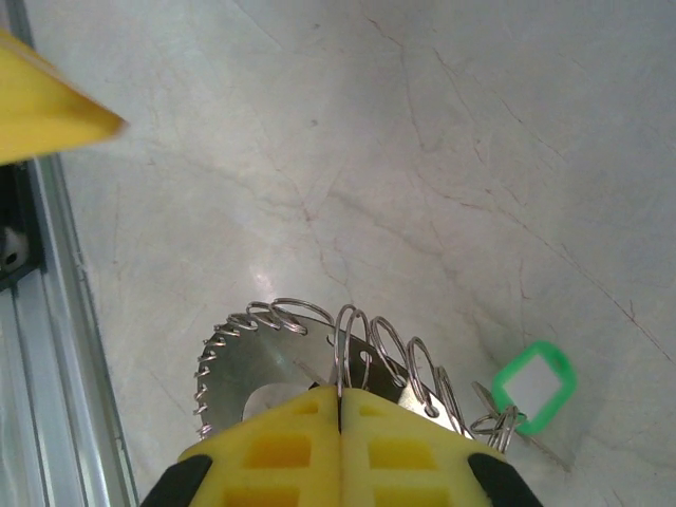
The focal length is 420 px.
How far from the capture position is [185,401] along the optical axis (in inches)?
8.81

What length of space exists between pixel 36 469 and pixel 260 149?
0.24m

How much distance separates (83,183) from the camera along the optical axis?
0.28 m

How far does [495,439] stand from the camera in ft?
0.54

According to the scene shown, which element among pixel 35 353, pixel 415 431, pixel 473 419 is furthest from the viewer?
pixel 35 353

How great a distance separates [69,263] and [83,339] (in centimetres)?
5.3

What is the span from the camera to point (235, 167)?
240 millimetres

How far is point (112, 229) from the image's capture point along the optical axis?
26.5cm

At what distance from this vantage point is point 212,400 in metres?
0.15

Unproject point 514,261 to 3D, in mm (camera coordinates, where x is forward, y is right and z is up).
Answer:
(179, 79, -3)

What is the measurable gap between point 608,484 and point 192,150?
0.856ft

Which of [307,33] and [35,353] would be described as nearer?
[307,33]

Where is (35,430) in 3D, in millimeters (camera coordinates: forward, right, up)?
(259, -188, -111)

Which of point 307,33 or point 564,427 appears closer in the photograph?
point 564,427

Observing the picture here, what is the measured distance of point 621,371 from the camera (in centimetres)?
15.9

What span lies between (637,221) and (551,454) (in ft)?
0.33

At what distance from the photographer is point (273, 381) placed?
0.14m
